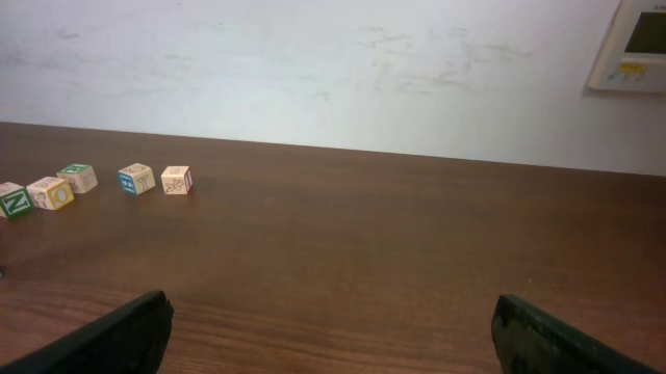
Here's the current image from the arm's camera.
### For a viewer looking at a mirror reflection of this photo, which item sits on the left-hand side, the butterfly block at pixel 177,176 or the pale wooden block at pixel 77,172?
The butterfly block

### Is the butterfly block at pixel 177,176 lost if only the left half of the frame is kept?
No

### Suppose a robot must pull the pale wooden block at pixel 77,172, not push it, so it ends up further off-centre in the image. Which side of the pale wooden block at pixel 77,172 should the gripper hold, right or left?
Left

